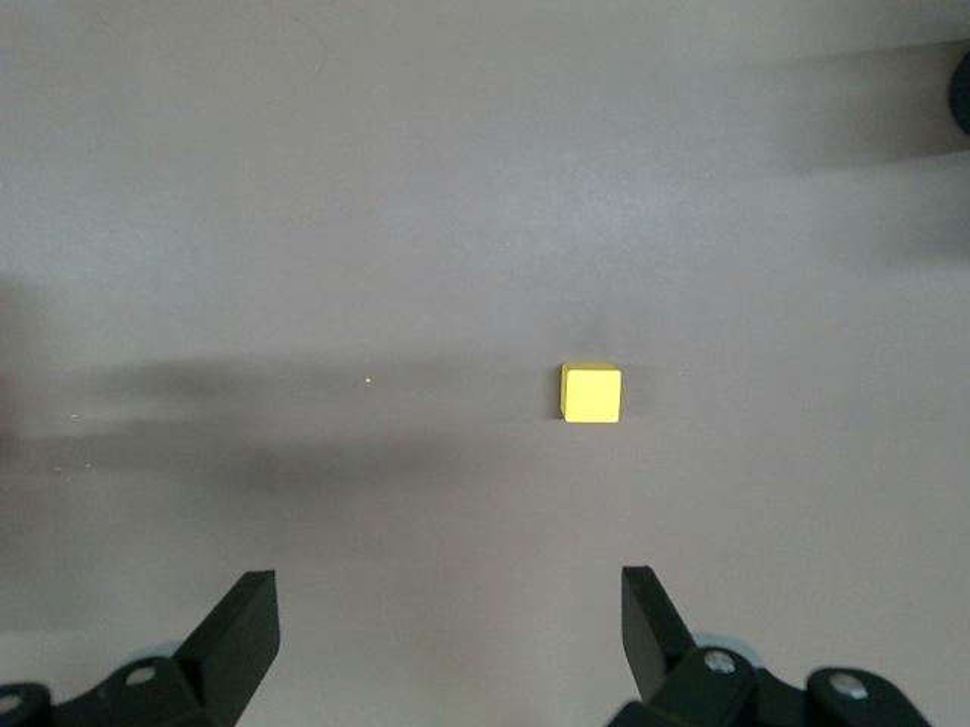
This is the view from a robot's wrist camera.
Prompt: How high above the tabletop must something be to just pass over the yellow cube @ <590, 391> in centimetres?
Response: 4 cm

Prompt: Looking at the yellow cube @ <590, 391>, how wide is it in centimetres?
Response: 5 cm

